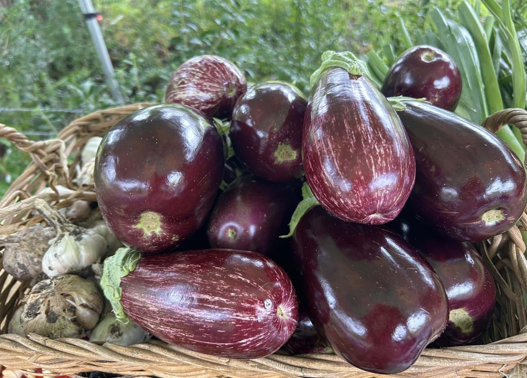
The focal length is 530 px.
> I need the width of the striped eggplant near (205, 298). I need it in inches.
Somewhere near 2.9 in.
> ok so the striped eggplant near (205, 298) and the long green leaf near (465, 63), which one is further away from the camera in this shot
The long green leaf, it's more distant.
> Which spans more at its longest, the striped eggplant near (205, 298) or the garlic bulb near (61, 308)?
The striped eggplant wins.
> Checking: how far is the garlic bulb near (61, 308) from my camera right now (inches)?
It's about 18.4 in away.
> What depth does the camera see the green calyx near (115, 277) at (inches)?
Close to 16.6 in.
